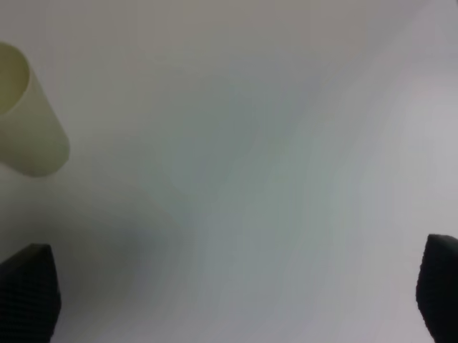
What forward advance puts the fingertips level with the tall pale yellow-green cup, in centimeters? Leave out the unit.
21.0
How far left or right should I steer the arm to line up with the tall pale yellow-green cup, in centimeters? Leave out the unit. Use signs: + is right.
-14.0
